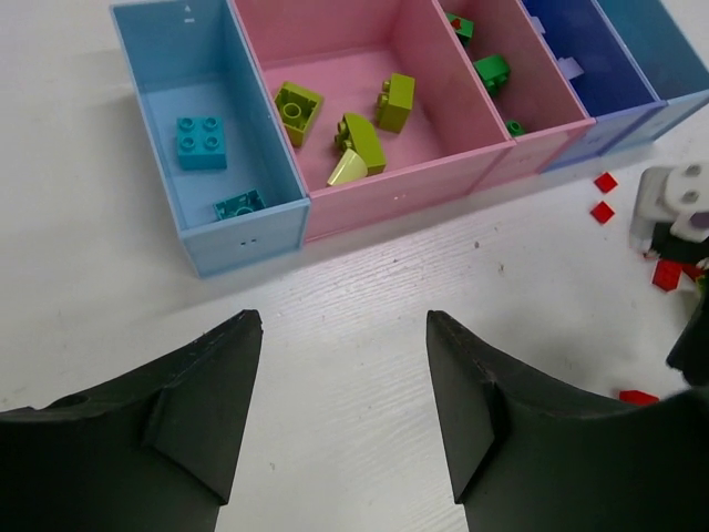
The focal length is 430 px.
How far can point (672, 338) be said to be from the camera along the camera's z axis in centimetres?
35.5

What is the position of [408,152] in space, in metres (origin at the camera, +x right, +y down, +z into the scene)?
(0.042, -0.099, 0.358)

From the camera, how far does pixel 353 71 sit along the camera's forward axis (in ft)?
1.230

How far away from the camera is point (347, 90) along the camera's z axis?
14.44 inches

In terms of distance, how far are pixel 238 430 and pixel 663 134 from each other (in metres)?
0.483

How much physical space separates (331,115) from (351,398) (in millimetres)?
223

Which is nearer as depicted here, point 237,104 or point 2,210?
point 2,210

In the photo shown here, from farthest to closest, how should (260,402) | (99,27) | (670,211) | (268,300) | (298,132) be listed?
(99,27), (298,132), (268,300), (260,402), (670,211)

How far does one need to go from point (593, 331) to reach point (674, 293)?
0.095 m

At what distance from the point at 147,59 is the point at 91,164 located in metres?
0.085

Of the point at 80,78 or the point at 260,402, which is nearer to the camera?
the point at 260,402

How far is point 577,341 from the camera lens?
13.23 inches

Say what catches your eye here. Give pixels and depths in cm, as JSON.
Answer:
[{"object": "containers", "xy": [256, 233], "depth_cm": 26.0}]

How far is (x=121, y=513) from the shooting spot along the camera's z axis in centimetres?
6.7

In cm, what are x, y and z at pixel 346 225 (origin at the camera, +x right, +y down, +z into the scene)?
(-0.8, -3.4, 31.6)

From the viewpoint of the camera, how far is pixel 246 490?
0.259 m

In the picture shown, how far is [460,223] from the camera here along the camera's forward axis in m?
0.350

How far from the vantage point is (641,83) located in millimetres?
347
